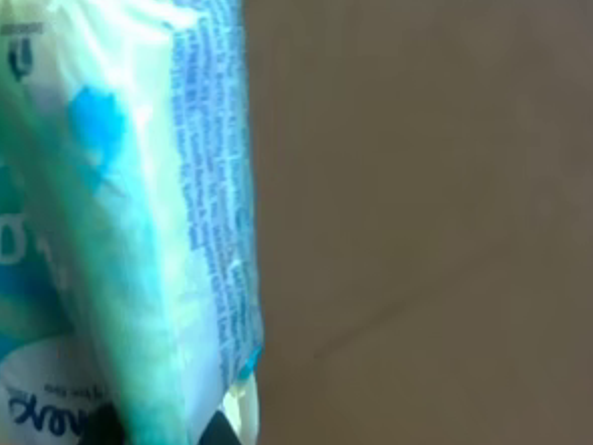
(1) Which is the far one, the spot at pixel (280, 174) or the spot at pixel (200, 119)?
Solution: The spot at pixel (280, 174).
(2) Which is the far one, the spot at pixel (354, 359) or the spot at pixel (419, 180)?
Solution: The spot at pixel (354, 359).
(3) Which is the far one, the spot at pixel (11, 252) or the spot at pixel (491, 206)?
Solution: The spot at pixel (491, 206).
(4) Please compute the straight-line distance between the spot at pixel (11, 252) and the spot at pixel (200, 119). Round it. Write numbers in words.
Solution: Three centimetres.
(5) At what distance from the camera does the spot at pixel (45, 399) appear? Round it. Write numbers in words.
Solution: Nine centimetres.
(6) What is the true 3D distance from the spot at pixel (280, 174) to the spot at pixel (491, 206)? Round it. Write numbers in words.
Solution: Nine centimetres.
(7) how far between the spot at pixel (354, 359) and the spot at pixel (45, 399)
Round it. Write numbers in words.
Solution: Twenty-five centimetres.
